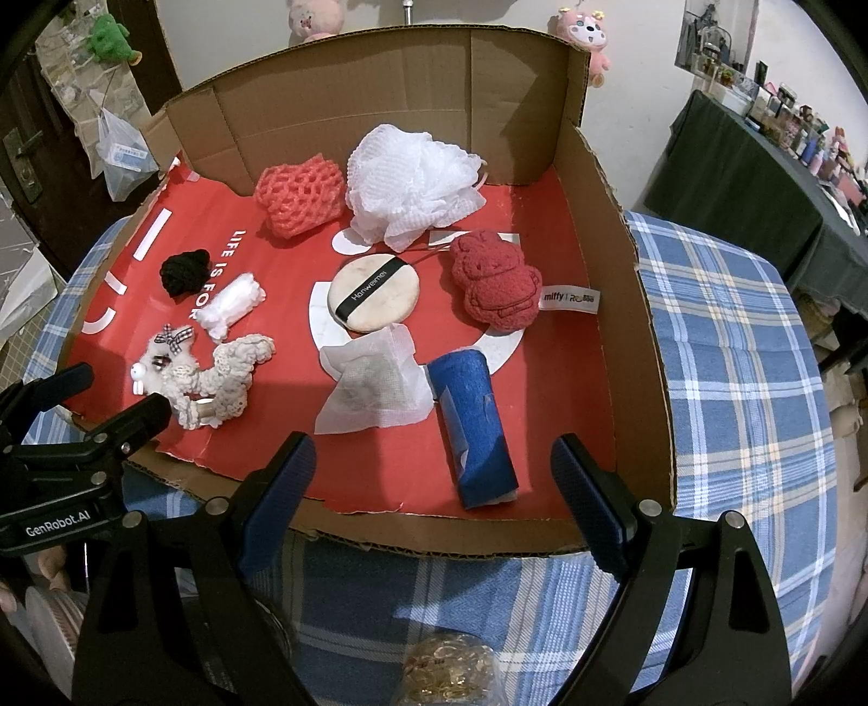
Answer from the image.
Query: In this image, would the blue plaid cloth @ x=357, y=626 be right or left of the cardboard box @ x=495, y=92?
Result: Left
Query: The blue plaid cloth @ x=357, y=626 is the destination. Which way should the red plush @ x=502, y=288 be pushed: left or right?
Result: Left
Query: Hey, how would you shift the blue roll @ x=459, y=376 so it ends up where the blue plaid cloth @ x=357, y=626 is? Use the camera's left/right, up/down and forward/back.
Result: Left: 49 millimeters; down: 120 millimeters; back: 44 millimeters
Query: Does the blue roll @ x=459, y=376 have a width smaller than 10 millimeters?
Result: No
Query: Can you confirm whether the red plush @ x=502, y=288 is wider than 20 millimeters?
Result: Yes
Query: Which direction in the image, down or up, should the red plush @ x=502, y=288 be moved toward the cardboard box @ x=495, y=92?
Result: Up
